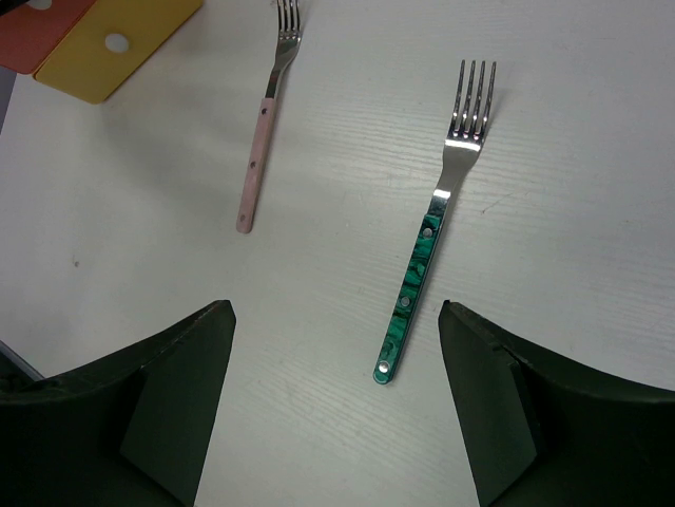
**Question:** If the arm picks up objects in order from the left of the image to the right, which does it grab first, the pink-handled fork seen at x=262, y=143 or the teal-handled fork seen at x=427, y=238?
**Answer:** The pink-handled fork

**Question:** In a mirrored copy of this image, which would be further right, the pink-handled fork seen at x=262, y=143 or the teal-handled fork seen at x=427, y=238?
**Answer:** The pink-handled fork

